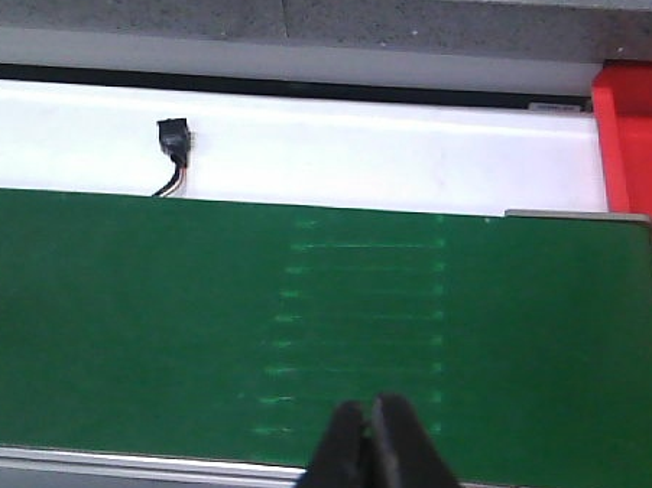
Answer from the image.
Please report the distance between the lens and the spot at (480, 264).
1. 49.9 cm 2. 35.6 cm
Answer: 2.
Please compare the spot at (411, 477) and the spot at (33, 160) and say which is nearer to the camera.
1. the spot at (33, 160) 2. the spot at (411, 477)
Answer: 2.
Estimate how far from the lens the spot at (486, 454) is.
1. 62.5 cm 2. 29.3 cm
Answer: 2.
